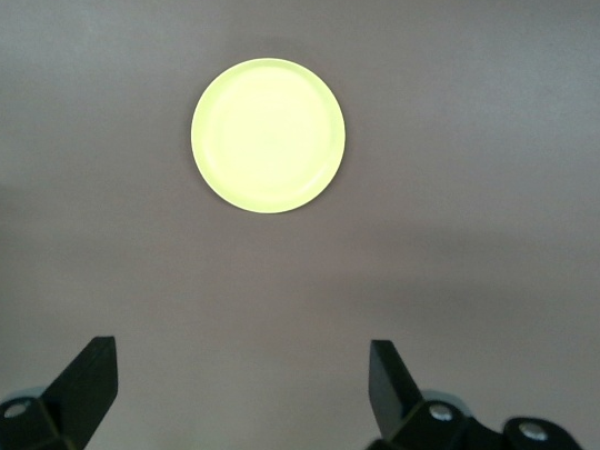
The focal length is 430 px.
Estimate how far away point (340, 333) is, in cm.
57.9
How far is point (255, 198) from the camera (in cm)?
54.0
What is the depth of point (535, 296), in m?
0.567
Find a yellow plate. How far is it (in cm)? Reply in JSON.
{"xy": [267, 122], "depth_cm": 52.5}
